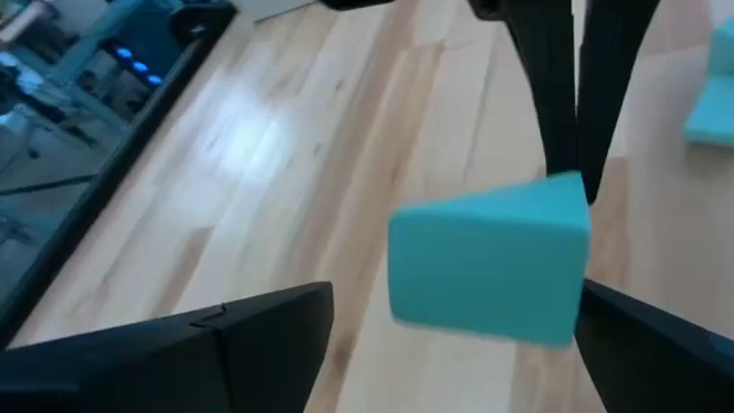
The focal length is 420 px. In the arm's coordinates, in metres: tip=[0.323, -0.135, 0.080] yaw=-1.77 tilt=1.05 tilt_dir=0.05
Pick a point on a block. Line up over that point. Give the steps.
Block: pixel (488, 250)
Where the gripper would land: (449, 300)
Offset right in the picture ~ 0.015 m
Offset up in the picture ~ -0.001 m
Picture right, in the arm's axes = (cos(yaw), sin(yaw)) = (cos(-1.77), sin(-1.77)) = (-0.198, -0.980)
Picture up, in the arm's axes = (-sin(yaw), cos(yaw)) = (0.980, -0.198)
Move = offset right * picture right + offset up * picture up = 0.015 * (-0.198, -0.980) + (-0.001) * (0.980, -0.198) = (-0.004, -0.015) m
New position = tip + move = (0.323, -0.135) + (-0.004, -0.015) = (0.319, -0.150) m
Distance to move = sqrt((-0.004)**2 + (-0.015)**2) = 0.016 m
Lined up before the move (within 0.02 m)? 0.016 < 0.02, so yes
